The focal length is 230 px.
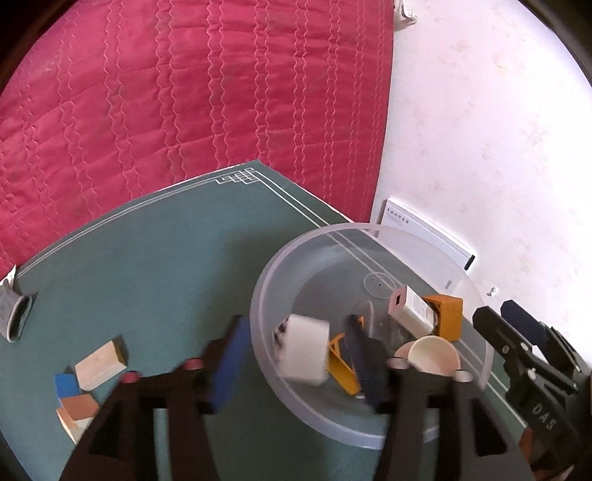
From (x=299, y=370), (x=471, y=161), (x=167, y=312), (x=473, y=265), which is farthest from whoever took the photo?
(x=473, y=265)

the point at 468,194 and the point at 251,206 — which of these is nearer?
the point at 251,206

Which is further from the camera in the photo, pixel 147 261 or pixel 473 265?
pixel 473 265

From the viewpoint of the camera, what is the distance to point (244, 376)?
0.161 m

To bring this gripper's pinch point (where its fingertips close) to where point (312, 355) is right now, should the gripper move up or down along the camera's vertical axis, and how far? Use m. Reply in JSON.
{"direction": "down", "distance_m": 0.036}

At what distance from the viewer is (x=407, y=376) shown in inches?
2.64

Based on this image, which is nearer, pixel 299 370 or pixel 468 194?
pixel 299 370

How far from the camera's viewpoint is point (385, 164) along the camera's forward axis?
0.771 m

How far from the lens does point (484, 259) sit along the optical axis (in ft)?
1.878

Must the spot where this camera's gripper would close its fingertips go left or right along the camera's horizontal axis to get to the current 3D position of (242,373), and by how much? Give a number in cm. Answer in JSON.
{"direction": "left", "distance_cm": 4.4}

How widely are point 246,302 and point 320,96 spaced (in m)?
0.534

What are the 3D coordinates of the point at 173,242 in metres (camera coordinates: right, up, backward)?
(-0.166, 0.023, -0.271)

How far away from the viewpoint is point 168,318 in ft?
0.631

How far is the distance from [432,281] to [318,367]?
176mm

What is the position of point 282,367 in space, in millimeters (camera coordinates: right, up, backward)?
(-10, -75, -145)

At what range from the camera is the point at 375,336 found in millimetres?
187

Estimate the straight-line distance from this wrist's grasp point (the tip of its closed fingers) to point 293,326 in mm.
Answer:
30

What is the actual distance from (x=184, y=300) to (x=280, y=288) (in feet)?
0.338

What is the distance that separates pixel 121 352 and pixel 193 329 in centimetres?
8.2

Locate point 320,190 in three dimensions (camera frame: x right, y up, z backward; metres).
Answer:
(0.067, 0.205, -0.656)

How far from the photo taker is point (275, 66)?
1.188 feet

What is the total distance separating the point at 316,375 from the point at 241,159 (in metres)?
0.463

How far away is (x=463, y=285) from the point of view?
0.668 feet

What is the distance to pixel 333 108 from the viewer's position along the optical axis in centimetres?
51.0

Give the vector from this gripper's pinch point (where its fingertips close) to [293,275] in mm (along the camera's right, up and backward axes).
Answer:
(-4, 19, -84)

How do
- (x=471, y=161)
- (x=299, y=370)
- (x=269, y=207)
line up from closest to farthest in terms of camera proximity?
(x=299, y=370), (x=269, y=207), (x=471, y=161)
